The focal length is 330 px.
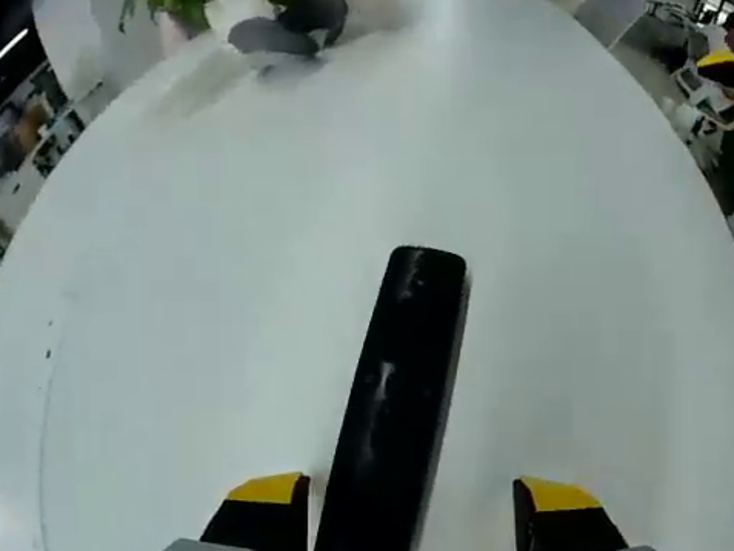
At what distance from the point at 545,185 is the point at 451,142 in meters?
0.073

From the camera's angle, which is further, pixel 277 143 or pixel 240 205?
pixel 277 143

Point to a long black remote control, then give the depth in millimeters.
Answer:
(396, 405), 118 millimeters

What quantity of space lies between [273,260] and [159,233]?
119 millimetres

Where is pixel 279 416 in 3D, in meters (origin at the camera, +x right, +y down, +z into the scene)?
(-0.042, 0.063, 0.136)

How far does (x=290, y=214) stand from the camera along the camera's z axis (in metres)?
0.197

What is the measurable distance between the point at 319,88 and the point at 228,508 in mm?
333

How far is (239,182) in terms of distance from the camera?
225 millimetres

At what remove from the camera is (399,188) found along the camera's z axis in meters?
0.195

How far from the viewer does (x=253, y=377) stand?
14.8 cm

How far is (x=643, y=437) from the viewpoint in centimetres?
9.9

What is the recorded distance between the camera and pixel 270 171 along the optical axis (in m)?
0.224

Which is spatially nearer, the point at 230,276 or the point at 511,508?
the point at 511,508

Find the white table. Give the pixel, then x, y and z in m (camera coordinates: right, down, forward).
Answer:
(216, 259), at (-0.095, -0.012, 0.189)

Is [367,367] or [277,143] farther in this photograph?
[277,143]

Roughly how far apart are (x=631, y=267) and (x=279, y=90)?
0.355 m

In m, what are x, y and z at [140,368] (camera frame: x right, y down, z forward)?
(-0.143, 0.050, 0.160)

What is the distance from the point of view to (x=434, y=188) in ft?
0.630

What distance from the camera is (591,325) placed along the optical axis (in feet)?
0.441
